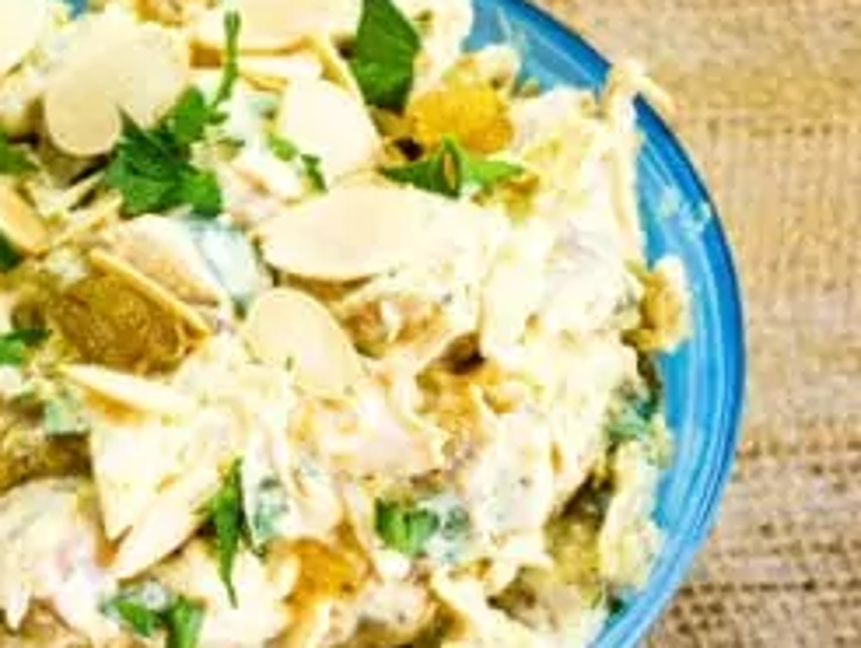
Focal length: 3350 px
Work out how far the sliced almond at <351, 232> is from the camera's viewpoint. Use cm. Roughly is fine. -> 40
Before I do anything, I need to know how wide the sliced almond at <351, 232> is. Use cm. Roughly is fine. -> 1
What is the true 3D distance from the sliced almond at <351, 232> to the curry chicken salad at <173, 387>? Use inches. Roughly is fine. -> 1
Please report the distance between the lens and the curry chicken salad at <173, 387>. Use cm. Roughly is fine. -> 39
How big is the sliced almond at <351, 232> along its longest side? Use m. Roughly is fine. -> 0.02
